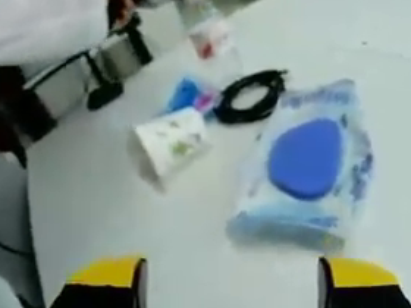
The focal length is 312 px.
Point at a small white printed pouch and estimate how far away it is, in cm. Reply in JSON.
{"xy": [173, 140], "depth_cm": 36.1}
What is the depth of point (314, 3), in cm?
73.4
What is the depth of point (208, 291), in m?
0.234
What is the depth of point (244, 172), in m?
0.333
